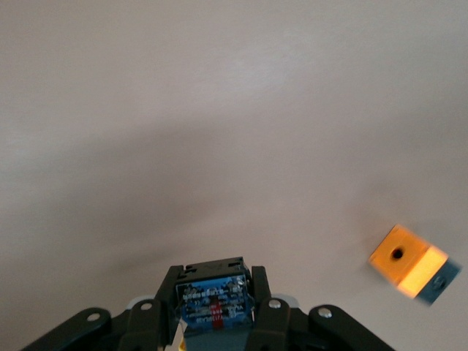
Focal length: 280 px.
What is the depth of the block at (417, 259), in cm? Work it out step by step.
True span ≈ 7.3 cm
Edge pixels: (396, 286), (430, 244)
Apparent span = sqrt((430 - 396)^2 + (286 - 244)^2) = 54 px
Depth = focal length * true span / apparent span = 280 * 7.3 / 54 = 37.9 cm
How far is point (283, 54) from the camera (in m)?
0.36
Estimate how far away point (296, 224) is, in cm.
42.1
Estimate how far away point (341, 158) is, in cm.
40.4
